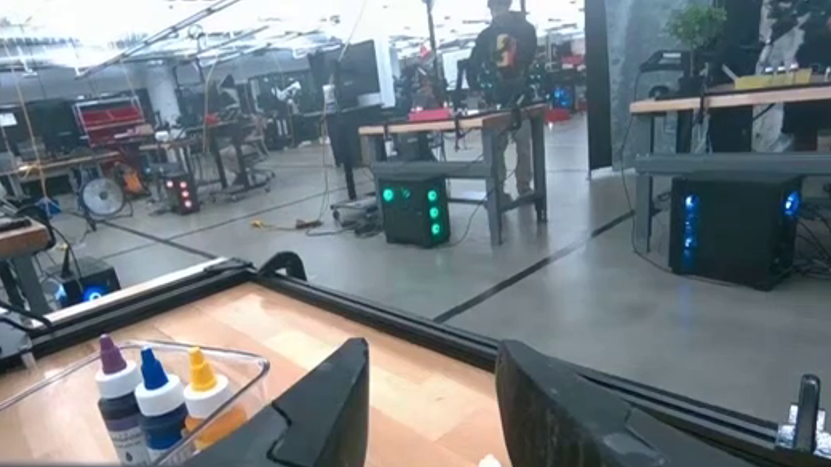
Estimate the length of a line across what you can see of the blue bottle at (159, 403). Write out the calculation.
True size ≈ 2.8 cm
Edges: (139, 408), (184, 399)
Size in the image = √((184 − 139)² + (408 − 399)²) = 46 px
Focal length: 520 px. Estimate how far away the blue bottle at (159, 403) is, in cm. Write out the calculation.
Depth = focal length × true size / size in the image = 520 × 2.8 / 46 = 31.7 cm
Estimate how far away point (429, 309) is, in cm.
261.5
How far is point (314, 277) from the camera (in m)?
3.386
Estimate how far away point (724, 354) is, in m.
1.880
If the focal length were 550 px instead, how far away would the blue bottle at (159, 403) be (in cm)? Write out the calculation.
Depth = focal length × true size / size in the image = 550 × 2.8 / 46 = 33.5 cm
